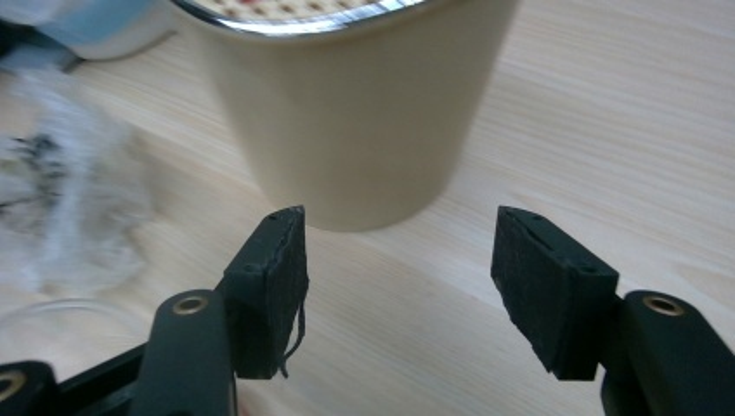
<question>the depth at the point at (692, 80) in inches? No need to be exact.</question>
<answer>10</answer>
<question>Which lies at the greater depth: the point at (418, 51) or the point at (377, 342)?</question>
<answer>point at (377, 342)</answer>
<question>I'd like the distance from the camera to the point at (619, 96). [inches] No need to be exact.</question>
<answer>10</answer>
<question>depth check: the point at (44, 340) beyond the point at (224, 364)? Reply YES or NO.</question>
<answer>YES</answer>
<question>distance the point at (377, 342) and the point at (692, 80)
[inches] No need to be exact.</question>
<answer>11</answer>
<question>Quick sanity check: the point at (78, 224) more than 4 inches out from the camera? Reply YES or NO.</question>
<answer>YES</answer>
